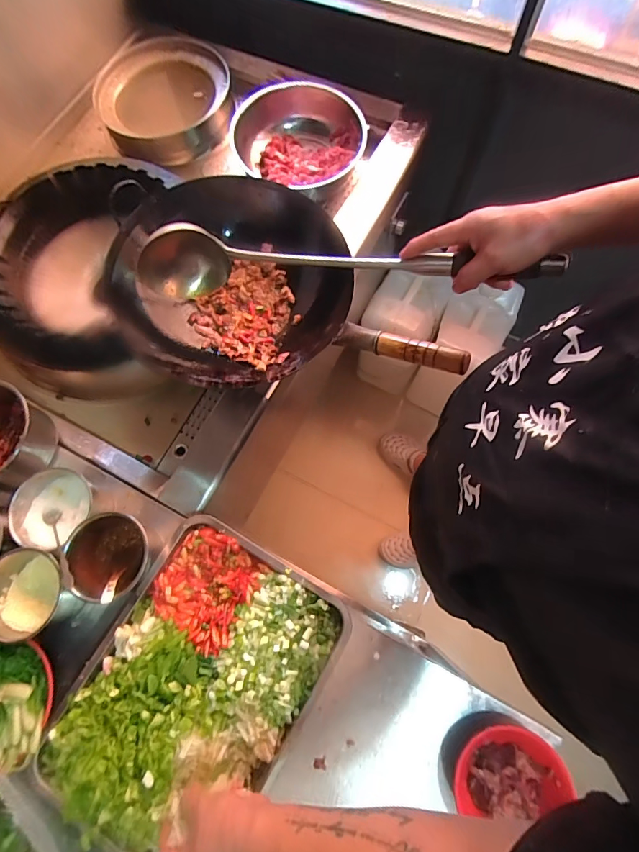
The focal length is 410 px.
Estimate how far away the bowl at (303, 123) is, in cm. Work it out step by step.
Opposite edges: (229, 137), (368, 137)
Real size ≈ 30.5 cm
Apparent size = 368 − 229 = 139 px
Distance = focal length × real size / apparent size = 410 × 30.5 / 139 = 90.0 cm
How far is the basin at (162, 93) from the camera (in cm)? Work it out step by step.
Opposite edges: (93, 101), (232, 101)
Real size ≈ 33.7 cm
Apparent size = 232 − 93 = 139 px
Distance = focal length × real size / apparent size = 410 × 33.7 / 139 = 99.4 cm
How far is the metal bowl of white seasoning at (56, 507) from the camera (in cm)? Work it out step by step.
Opposite edges: (7, 510), (90, 510)
Real size ≈ 12.9 cm
Apparent size = 90 − 7 = 83 px
Distance = focal length × real size / apparent size = 410 × 12.9 / 83 = 63.7 cm
